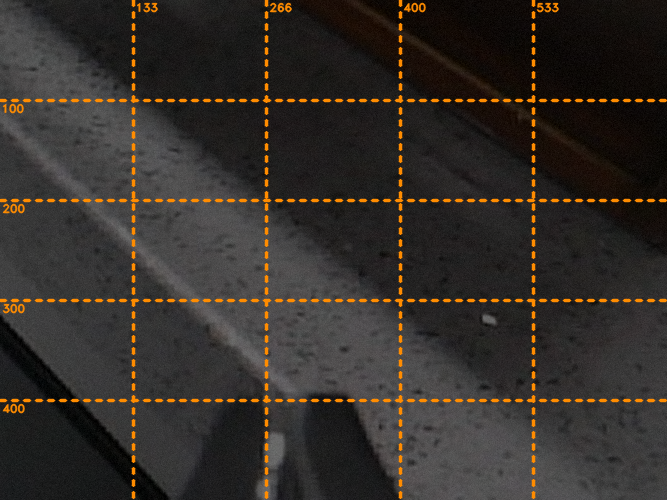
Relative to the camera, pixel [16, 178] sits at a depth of 0.32 metres.
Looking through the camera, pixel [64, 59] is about 0.35 metres away.
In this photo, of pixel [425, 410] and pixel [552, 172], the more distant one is pixel [552, 172].
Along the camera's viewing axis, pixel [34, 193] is 0.32 metres out.
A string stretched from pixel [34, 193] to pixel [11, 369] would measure 0.08 metres.
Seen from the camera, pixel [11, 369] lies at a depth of 0.37 metres.
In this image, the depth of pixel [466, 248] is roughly 0.32 metres.
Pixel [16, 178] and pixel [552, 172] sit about 0.15 metres from each other.
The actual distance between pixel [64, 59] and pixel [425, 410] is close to 0.15 metres.
